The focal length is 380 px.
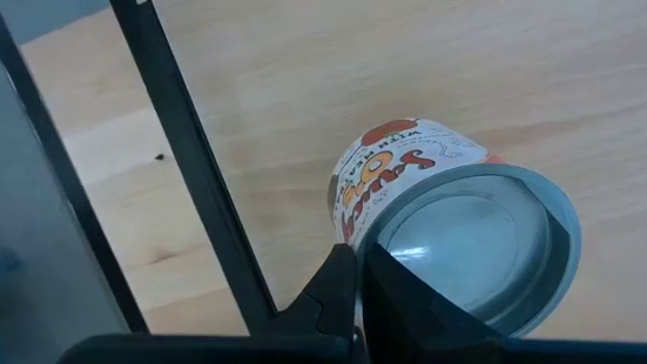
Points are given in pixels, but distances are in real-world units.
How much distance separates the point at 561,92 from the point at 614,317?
0.184m

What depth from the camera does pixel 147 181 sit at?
36.0 centimetres

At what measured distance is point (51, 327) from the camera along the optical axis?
53.99 inches

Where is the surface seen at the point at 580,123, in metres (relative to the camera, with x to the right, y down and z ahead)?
(0.120, -0.027, 0.178)

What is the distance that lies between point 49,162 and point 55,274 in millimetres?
405

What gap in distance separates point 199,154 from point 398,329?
126 mm

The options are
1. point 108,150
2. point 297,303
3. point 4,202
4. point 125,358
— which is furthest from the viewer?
point 4,202

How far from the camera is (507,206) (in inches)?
4.57

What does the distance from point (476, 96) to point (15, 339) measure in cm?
185.7

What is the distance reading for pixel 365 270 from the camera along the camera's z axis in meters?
0.089

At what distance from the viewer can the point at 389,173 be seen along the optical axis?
0.110m

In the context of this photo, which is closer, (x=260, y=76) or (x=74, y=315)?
(x=260, y=76)

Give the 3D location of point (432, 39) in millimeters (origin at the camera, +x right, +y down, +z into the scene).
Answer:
(50, -66, 177)

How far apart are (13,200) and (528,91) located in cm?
162.0

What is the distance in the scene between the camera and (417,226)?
4.64 inches

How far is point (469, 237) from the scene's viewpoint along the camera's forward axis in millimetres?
119

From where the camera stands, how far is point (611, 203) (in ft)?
0.604

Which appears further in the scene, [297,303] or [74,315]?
[74,315]

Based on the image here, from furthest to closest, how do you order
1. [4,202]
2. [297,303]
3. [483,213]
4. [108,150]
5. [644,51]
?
[4,202] → [108,150] → [644,51] → [483,213] → [297,303]

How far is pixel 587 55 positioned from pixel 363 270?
15.7cm

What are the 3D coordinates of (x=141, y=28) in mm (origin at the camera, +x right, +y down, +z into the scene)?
(-74, -62, 155)

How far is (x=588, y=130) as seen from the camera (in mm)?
179

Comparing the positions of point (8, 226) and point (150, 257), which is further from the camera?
point (8, 226)
